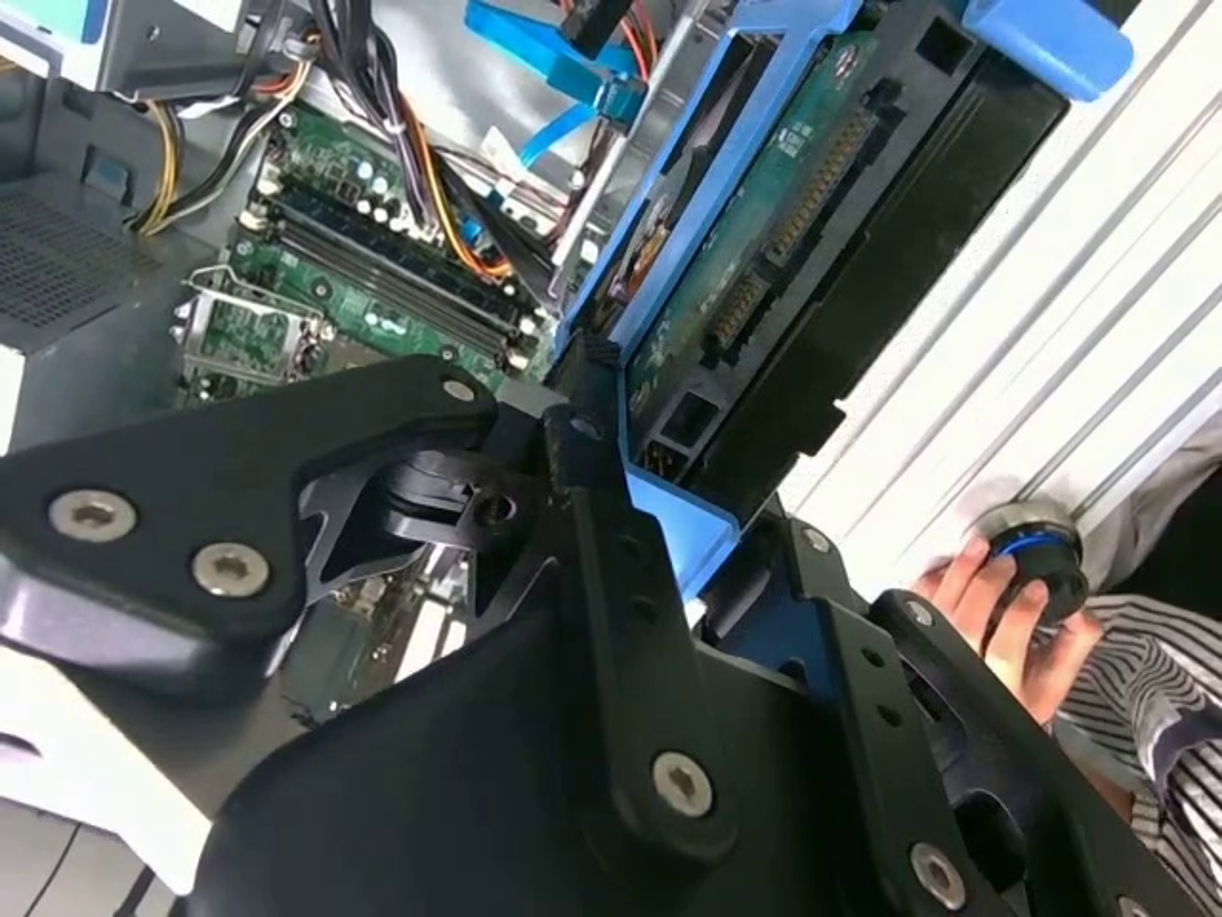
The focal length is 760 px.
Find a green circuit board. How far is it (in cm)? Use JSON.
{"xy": [778, 172], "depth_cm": 12.2}
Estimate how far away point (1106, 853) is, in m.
0.086
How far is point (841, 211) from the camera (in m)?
0.112
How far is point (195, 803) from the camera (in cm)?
6.0
